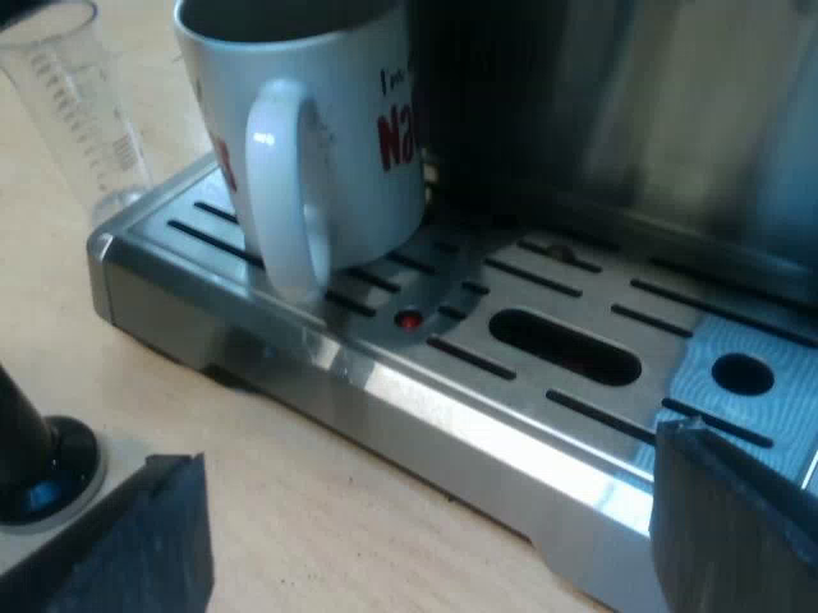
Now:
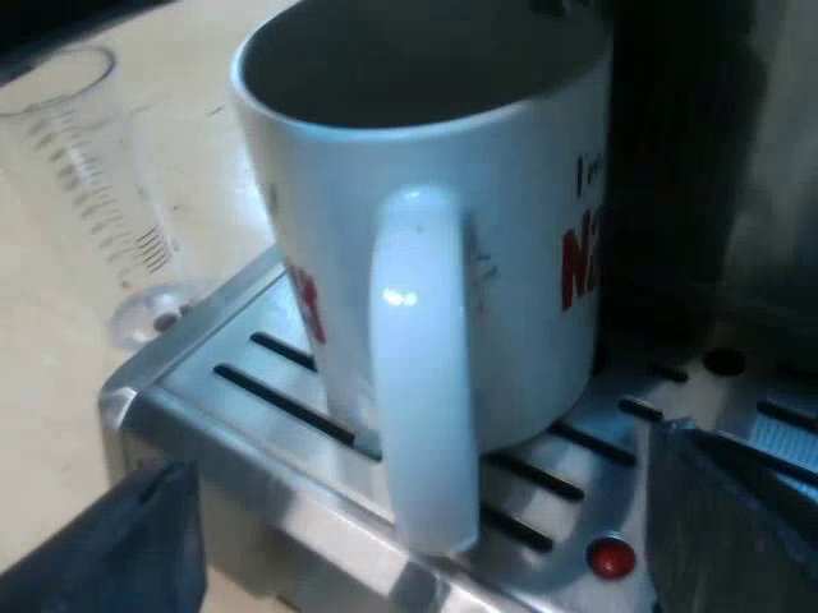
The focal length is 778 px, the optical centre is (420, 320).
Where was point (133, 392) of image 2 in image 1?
[111, 236]
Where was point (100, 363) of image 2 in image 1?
[84, 241]
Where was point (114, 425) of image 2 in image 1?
[98, 258]
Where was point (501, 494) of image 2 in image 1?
[351, 290]
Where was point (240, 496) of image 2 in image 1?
[185, 297]
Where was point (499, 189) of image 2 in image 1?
[328, 84]
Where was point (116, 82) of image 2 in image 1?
[98, 27]
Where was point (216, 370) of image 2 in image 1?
[169, 223]
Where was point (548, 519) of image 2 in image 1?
[377, 301]
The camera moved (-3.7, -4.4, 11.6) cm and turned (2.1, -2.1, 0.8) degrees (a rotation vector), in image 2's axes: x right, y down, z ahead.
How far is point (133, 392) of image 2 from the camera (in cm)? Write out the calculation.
Match in image 1: (111, 236)
Lens distortion: small
Corrected for the turn = (111, 236) rotated by (-2.1, 2.1, -0.8) degrees = (144, 270)
Disparity in y = 270 - 392 = -122 px
Pixels from centre = 270 - 320 = -50 px
Depth = (focal length * move down - pixels from centre * move ahead) / disparity = (778 * (-4.4) - (-50) * 11.6) / (-122) = (-3423.2 - (-580)) / (-122) = -2843.2 / (-122) = 23.3 cm
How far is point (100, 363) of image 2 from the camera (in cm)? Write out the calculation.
Match in image 1: (84, 241)
Lens distortion: small
Corrected for the turn = (84, 241) rotated by (-2.1, 2.1, -0.8) degrees = (117, 275)
Disparity in y = 275 - 363 = -88 px
Pixels from centre = 275 - 320 = -45 px
Depth = (focal length * move down - pixels from centre * move ahead) / disparity = (778 * (-4.4) - (-45) * 11.6) / (-88) = (-3423.2 - (-522)) / (-88) = -2901.2 / (-88) = 33.0 cm
